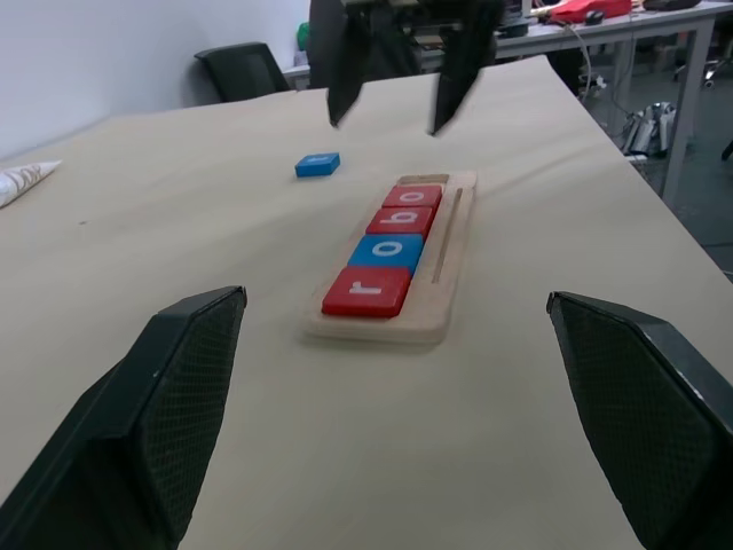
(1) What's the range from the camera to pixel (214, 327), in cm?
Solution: 8.4 cm from the camera.
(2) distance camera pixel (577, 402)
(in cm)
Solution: It's about 9.1 cm away.
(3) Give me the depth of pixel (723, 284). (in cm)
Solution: 18.8 cm.
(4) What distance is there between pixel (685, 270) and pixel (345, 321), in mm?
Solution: It's about 154 mm.
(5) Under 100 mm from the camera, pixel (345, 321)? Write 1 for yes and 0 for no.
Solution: 0
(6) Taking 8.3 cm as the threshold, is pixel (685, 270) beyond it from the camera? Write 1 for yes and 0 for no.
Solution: 1
